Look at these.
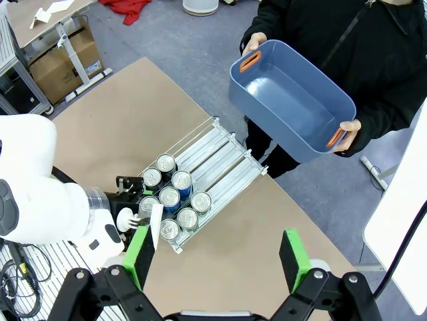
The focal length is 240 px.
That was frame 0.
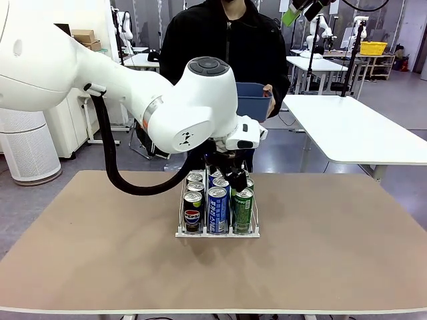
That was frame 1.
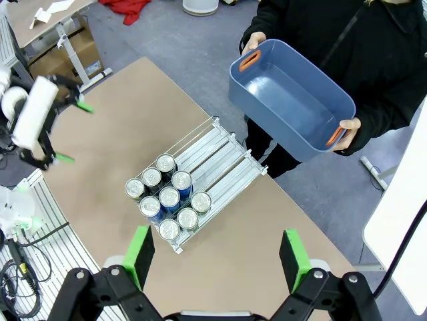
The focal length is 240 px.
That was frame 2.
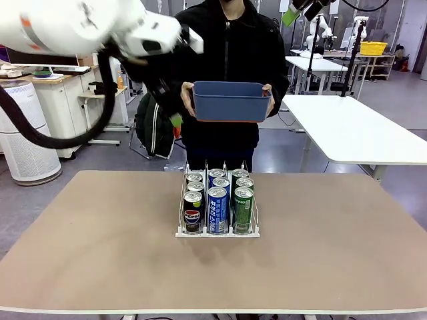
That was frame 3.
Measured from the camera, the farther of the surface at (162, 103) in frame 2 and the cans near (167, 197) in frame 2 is the surface at (162, 103) in frame 2.
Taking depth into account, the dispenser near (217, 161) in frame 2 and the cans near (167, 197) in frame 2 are 0.25 meters apart.
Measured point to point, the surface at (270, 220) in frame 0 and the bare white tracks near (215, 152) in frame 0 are 0.28 meters apart.
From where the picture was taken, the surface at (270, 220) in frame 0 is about 0.72 meters away.
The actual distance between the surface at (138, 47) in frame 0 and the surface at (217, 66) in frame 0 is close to 0.78 meters.
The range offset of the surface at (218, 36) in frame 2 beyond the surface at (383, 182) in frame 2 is 0.40 meters.
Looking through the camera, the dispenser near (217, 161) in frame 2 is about 0.77 meters away.
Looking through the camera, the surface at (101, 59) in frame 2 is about 1.79 meters away.
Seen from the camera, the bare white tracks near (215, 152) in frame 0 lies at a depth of 0.78 meters.
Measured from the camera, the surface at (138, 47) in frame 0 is 2.01 meters away.
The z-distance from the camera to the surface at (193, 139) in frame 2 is 0.79 meters.
